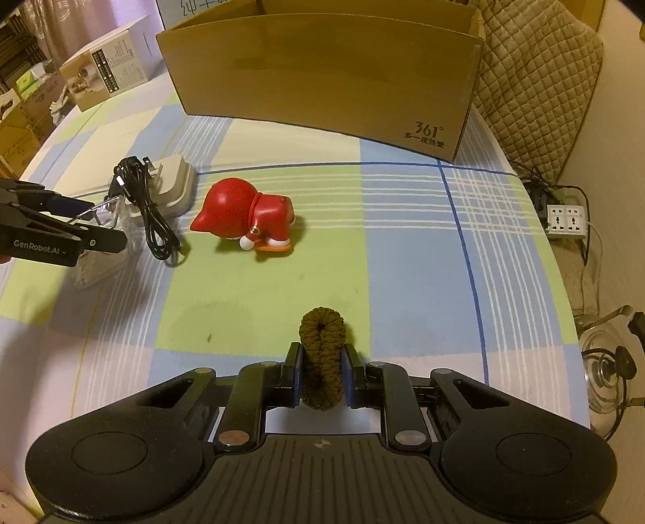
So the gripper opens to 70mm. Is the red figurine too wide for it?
No
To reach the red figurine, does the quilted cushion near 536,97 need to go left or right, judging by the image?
Left
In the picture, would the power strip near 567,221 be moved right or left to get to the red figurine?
Left
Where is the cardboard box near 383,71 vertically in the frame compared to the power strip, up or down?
Up
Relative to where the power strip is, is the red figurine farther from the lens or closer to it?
Closer
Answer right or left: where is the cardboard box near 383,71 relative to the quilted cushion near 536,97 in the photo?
Left
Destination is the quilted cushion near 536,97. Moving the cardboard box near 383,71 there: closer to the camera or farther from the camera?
Farther
